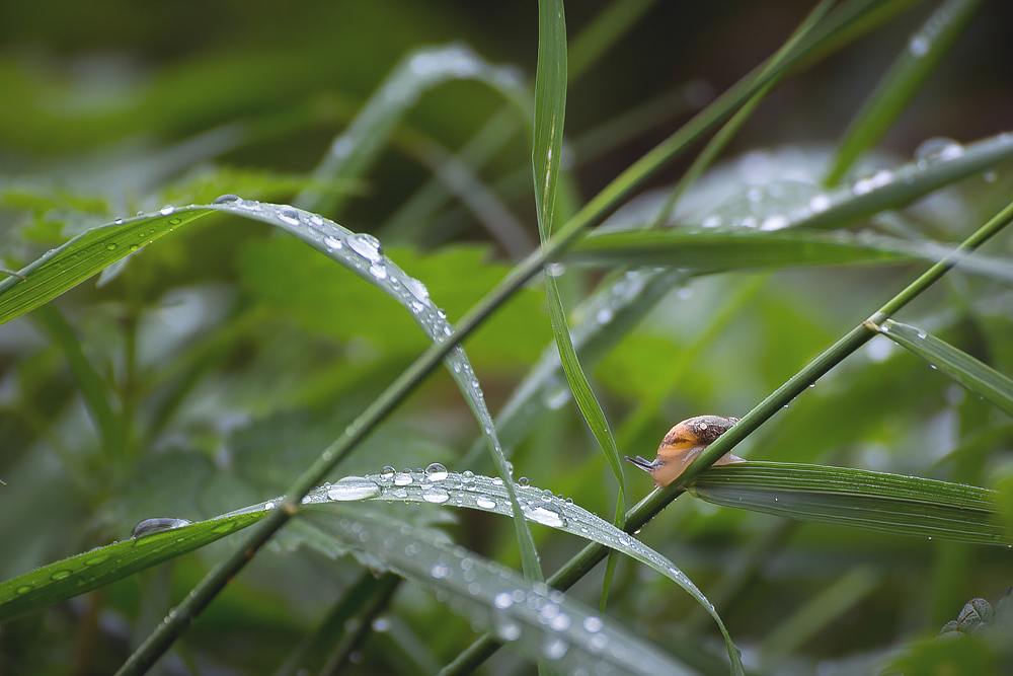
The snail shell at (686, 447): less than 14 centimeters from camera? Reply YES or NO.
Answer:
YES
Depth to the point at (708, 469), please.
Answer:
7.3 centimeters
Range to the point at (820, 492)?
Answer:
7.0 centimeters
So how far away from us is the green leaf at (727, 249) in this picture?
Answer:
7.3 centimeters
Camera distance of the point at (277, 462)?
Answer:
10.3 centimeters
